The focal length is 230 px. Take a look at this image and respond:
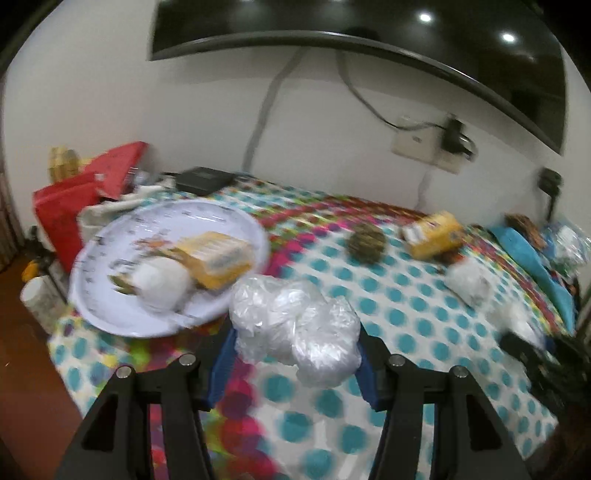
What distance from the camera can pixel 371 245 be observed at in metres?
0.261

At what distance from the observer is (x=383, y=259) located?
298 mm

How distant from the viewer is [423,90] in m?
0.304

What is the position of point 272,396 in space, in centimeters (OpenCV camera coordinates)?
(-1.4, 10.5, 14.6)

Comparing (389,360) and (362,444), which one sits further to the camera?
(362,444)

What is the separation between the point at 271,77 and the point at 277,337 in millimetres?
464

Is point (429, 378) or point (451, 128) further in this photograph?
point (451, 128)

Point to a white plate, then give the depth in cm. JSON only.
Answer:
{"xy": [111, 295], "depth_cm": 19.3}

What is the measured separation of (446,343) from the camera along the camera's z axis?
0.614 feet

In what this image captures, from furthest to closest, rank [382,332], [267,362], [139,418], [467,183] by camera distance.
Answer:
[467,183] > [382,332] > [267,362] > [139,418]

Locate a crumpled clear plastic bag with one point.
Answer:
(296,329)

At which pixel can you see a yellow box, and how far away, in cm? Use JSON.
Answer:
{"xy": [218, 259], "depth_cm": 18.8}

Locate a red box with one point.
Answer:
(67, 214)

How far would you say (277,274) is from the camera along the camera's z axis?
0.836 feet

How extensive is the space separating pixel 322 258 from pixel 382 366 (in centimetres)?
21.8

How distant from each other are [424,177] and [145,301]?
0.532 meters

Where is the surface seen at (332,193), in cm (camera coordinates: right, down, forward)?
(8.9, -13.4, 47.4)

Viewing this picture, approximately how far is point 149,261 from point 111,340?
8.9 cm

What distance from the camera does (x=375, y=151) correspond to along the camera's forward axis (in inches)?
16.07

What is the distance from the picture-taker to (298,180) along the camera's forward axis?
47.4cm

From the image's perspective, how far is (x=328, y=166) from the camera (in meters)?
0.445
